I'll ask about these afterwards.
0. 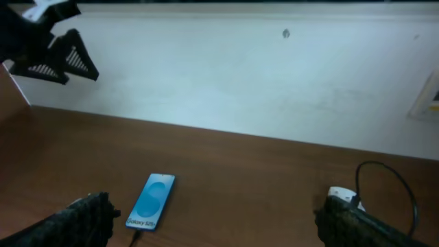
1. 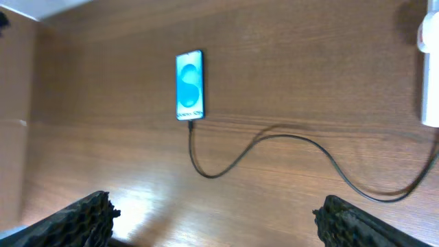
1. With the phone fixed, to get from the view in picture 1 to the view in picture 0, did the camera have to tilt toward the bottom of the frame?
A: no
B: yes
A
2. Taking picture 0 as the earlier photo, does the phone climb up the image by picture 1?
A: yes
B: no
A
